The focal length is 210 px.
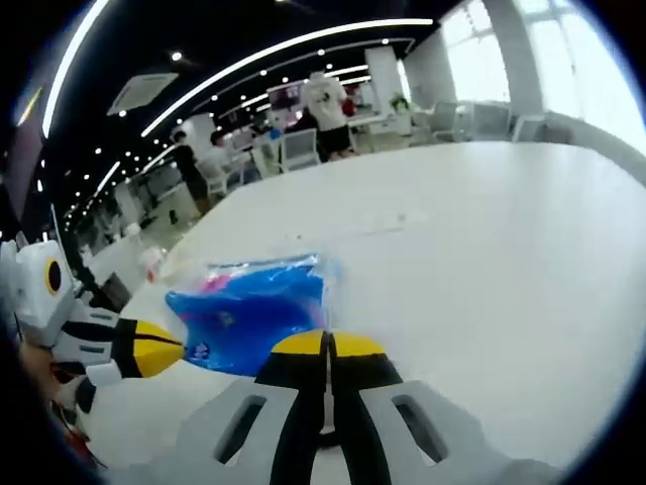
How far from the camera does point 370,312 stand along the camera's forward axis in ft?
0.749

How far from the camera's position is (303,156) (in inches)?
90.54

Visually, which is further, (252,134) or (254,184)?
(252,134)

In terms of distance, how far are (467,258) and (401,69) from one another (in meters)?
6.047

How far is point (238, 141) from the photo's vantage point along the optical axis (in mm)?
3020

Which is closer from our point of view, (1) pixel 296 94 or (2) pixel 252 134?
(1) pixel 296 94

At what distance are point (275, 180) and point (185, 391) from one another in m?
0.871

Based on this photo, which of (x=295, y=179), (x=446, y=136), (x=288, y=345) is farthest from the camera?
(x=446, y=136)

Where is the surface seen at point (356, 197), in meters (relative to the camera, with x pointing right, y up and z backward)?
(0.071, 0.098, -0.500)

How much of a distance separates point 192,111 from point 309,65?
126.88 inches

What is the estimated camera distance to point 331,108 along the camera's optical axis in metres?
2.103

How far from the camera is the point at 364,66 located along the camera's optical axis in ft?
13.613

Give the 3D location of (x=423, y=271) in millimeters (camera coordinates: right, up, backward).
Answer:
(125, -42, -256)

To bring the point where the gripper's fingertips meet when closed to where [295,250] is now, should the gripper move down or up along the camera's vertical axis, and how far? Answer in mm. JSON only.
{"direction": "up", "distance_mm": 35}

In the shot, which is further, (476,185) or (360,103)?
(360,103)

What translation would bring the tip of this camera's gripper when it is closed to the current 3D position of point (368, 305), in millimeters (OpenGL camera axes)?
(37, -23, -110)

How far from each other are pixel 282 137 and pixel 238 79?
361.3 centimetres

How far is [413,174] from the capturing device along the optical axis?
21.38 inches

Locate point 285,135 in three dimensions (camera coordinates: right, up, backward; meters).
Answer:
(-0.443, 1.086, -2.049)

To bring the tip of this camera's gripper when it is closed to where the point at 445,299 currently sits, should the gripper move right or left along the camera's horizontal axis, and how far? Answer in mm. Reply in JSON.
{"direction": "right", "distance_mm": 123}

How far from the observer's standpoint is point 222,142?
99.13 inches

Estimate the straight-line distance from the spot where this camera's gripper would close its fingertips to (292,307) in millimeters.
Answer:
35

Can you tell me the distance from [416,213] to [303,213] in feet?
0.853

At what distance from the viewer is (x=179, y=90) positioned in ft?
9.216

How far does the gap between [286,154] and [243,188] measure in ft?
4.493

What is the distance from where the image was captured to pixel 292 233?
1.433 feet

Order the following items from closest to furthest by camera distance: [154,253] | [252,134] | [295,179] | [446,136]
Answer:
[154,253] → [295,179] → [446,136] → [252,134]
